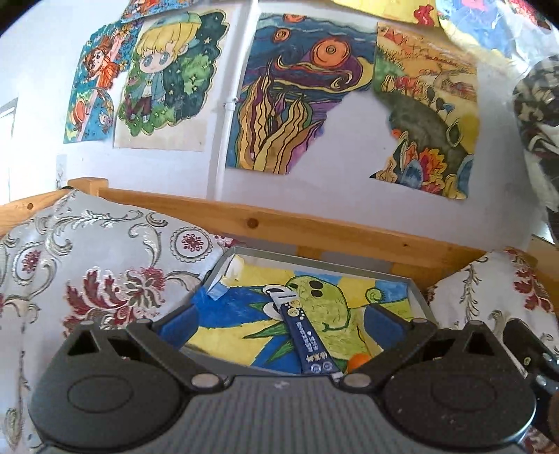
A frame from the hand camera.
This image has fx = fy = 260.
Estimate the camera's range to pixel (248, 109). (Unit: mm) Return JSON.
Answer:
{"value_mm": 468}
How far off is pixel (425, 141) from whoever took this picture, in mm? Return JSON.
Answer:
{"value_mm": 447}
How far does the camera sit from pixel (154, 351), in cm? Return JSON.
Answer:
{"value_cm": 7.0}
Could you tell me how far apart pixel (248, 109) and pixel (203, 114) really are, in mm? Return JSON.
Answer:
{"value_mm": 97}
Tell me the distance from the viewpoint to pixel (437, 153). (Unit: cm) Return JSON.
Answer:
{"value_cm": 45.0}
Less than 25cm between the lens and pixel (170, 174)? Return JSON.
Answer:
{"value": false}
